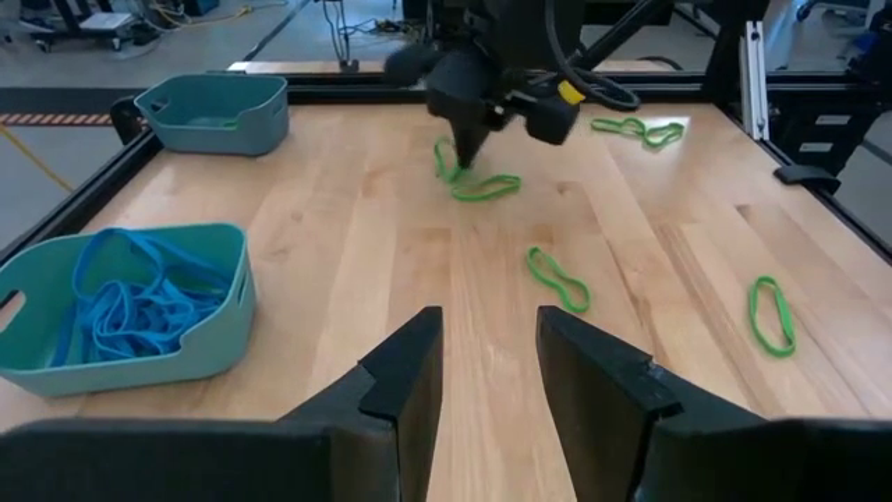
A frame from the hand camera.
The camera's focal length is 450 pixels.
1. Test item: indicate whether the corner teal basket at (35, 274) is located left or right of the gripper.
left
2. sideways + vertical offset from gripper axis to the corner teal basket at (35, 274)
11.6 inches left, 2.4 inches down
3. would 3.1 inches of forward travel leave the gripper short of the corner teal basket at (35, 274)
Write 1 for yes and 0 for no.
1
